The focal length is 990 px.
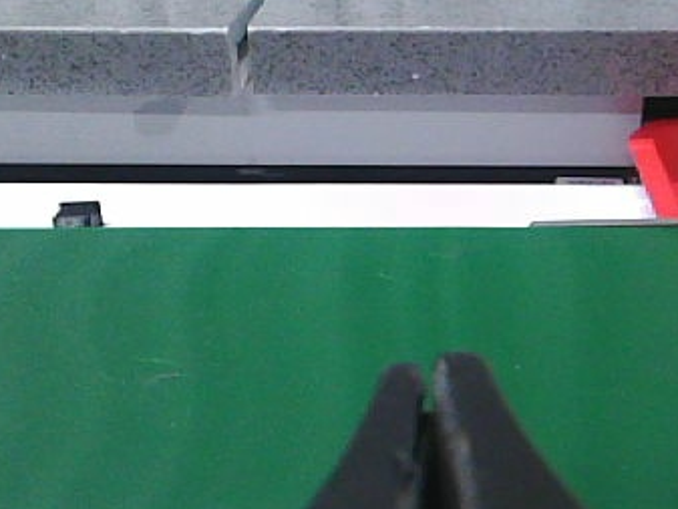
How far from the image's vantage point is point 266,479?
27.4cm

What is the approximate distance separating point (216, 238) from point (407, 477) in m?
0.30

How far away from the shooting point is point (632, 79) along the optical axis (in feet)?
1.67

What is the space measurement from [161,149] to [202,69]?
70mm

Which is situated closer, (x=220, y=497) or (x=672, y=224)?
(x=220, y=497)

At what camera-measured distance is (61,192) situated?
0.58m

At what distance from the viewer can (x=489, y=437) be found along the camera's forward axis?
0.09 metres

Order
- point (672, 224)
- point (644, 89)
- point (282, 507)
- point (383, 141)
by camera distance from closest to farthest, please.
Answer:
point (282, 507) < point (672, 224) < point (644, 89) < point (383, 141)

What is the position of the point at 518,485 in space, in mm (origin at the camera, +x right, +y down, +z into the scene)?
(15, 19, 85)

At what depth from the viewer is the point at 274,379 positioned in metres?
0.31

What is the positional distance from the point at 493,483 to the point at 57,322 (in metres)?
0.28

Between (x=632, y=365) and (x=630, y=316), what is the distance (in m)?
0.03

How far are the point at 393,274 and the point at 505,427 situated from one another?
26.2 cm

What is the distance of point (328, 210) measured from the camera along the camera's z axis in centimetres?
54.8

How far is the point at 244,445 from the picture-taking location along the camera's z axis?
11.28 inches

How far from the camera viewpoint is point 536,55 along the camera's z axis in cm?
51.0

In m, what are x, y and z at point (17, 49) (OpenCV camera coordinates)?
(-0.172, -0.111, 0.543)

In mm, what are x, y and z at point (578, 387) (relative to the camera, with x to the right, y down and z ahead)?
(72, 40, 297)

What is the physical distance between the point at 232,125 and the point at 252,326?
0.844 ft

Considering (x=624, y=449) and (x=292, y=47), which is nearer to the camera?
(x=624, y=449)

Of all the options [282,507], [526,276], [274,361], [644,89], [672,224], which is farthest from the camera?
[644,89]

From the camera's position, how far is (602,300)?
1.100ft

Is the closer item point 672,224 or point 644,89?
point 672,224
